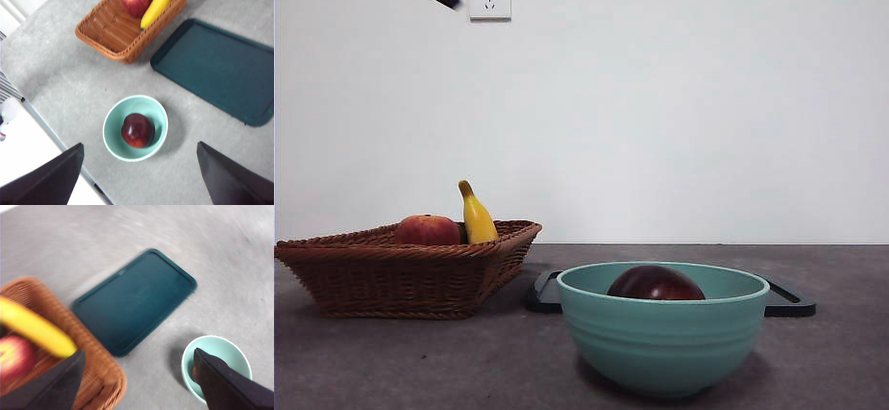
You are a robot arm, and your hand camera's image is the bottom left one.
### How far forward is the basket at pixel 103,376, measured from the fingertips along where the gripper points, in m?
About 0.170 m.

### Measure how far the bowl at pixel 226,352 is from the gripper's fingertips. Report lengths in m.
About 0.300 m.

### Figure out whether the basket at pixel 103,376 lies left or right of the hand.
Left.

